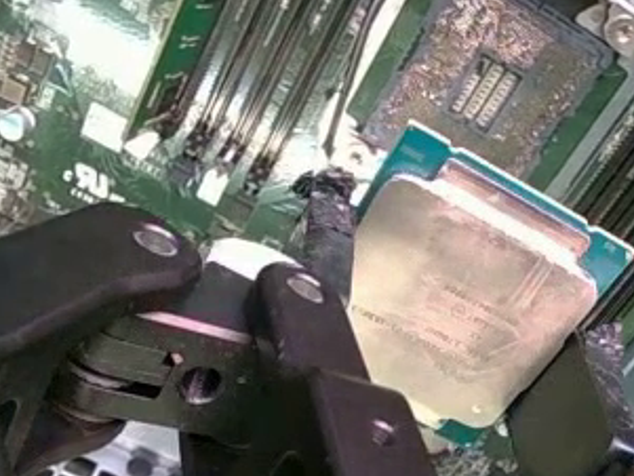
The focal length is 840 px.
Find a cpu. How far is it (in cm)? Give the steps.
Position in the image: (474, 293)
Endpoints: (356, 230), (557, 352)
Apparent size = √((557 - 356)² + (352 - 230)²) = 235 px
Physical size ≈ 4.2 cm
Distance from the camera = focal length × physical size / apparent size = 840 × 4.2 / 235 = 15.0 cm
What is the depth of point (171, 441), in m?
0.344
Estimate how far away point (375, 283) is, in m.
0.143
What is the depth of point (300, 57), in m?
0.241
